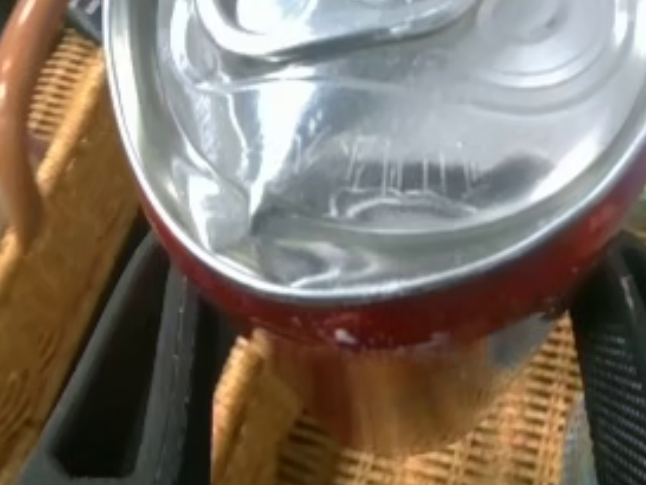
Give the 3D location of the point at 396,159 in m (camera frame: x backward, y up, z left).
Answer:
(-0.086, 0.009, -0.008)

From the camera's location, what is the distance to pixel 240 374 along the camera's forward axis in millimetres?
230

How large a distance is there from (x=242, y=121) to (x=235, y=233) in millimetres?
13

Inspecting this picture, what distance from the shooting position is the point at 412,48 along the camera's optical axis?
0.089 m

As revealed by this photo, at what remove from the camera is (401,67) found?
0.089 metres

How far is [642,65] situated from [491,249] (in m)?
0.027

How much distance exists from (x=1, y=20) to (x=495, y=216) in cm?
35.6

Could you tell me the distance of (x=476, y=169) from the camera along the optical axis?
85mm

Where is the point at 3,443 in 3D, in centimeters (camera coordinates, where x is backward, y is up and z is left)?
(-28.7, -7.6, 12.0)

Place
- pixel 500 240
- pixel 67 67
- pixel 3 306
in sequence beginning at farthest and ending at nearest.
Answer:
pixel 67 67 → pixel 3 306 → pixel 500 240

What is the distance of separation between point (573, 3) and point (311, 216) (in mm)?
39

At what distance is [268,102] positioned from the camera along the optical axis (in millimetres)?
90

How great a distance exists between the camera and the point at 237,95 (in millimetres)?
91

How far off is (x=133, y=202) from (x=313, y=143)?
264 mm

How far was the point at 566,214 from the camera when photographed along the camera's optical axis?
83 mm

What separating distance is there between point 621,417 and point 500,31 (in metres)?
0.056

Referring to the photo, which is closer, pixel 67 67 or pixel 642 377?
pixel 642 377

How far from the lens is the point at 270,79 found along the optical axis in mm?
91

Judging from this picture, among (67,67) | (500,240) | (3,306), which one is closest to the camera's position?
(500,240)

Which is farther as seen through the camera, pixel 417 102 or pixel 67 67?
pixel 67 67

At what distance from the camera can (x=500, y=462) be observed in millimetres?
269

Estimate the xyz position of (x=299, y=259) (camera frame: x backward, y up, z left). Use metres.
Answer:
(-0.085, -0.002, 0.003)
